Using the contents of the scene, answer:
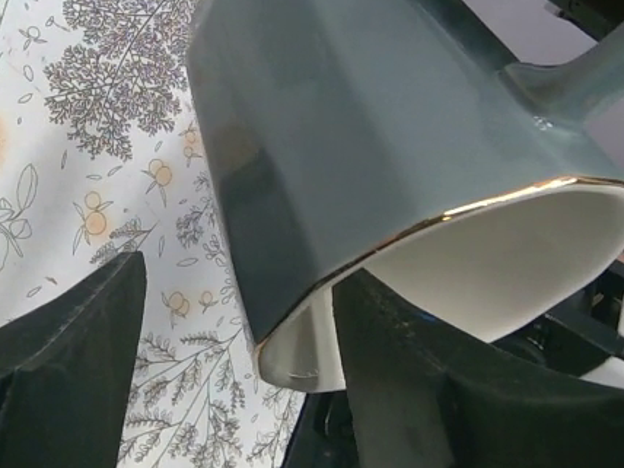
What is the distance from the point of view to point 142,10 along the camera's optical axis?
291 mm

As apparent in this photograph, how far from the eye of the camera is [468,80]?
4.00 inches

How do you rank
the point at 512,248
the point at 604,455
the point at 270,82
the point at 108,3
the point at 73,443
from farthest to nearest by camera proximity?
the point at 108,3 → the point at 512,248 → the point at 270,82 → the point at 73,443 → the point at 604,455

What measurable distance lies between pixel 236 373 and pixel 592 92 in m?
0.26

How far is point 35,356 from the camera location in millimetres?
78

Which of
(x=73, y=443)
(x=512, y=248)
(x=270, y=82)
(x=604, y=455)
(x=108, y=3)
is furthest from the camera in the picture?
(x=108, y=3)

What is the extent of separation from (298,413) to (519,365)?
0.29 m

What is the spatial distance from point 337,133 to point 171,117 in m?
0.22

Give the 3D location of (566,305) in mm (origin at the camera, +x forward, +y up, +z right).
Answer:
(318, -37, 132)

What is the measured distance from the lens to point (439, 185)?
0.09m

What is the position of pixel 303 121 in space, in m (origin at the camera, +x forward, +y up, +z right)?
(0.104, 0.020, -0.002)

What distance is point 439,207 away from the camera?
0.09m

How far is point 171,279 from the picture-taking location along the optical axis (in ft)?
0.96

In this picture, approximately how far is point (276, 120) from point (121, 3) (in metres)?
0.22

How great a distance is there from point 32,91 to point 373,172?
8.18 inches

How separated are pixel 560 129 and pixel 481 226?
0.135 ft

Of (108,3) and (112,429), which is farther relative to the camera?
(108,3)

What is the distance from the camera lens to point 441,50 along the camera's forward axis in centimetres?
10.5

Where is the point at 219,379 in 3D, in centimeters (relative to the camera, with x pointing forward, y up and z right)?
(31.1, -7.9, -5.0)

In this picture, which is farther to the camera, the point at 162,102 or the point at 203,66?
the point at 162,102

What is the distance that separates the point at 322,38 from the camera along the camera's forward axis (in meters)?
0.11

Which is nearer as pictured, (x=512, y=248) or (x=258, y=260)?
(x=258, y=260)

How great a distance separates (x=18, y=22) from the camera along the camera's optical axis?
238 millimetres
